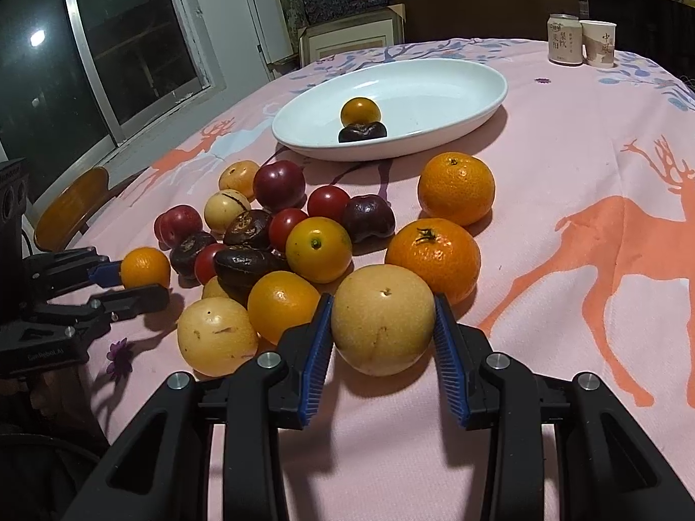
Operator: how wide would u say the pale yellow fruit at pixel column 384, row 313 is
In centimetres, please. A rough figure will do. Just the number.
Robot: 4
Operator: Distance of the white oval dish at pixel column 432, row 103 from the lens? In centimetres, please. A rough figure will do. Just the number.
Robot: 34
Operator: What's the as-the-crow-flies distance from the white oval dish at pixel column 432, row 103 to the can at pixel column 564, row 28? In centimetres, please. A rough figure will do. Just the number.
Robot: 31
